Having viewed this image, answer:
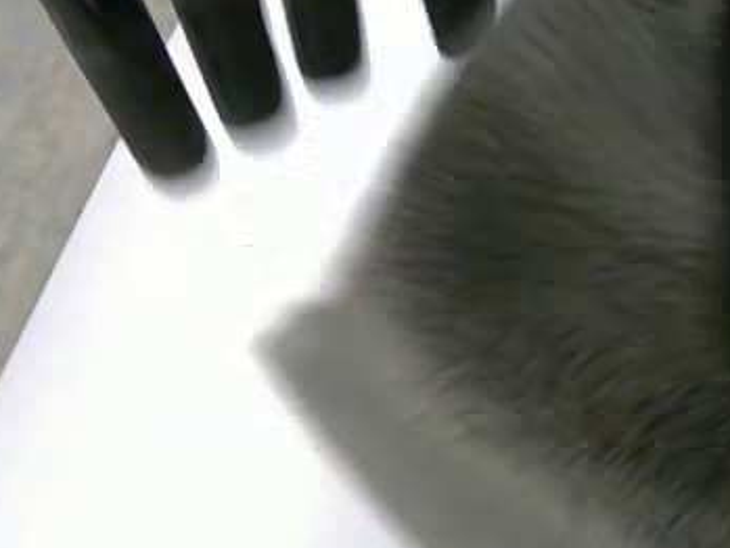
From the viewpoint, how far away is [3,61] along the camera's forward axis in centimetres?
50.4

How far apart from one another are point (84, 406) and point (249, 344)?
5.20 inches

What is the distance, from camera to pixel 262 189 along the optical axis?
15.68 inches

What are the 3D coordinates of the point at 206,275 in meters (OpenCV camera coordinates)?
(-0.075, 0.001, 0.406)

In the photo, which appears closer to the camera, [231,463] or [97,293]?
[231,463]

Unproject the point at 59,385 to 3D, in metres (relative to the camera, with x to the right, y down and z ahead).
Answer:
(-0.166, 0.062, 0.468)

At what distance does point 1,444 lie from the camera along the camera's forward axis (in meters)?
0.492

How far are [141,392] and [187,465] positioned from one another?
6.3 centimetres

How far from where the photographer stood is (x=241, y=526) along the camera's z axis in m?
0.319

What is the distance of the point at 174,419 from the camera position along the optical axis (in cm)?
37.9

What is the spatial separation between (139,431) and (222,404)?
0.206 ft

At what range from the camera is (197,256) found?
417 mm

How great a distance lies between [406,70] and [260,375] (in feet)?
0.471

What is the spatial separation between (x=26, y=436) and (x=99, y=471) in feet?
0.286

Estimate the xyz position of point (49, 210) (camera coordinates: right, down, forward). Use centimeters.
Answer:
(-19.3, -3.9, 52.9)

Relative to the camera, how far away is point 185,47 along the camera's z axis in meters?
0.520

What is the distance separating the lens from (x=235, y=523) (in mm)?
322

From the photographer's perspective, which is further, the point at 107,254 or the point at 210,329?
the point at 107,254

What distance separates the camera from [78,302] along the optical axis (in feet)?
1.610

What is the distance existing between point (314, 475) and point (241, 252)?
5.16 inches
